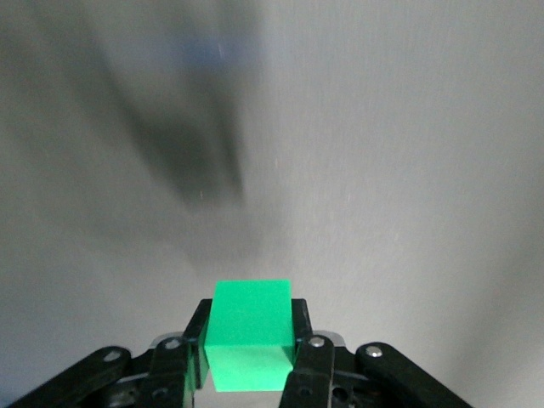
(1) the green cube how wide
[cm] Number only.
Solution: 3.4
